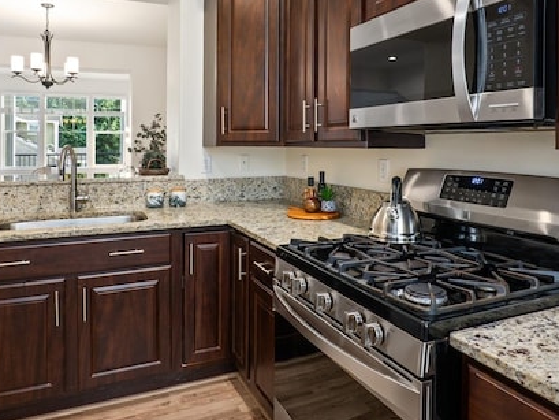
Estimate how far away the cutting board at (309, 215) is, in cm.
235.7
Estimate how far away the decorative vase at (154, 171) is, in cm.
289.6
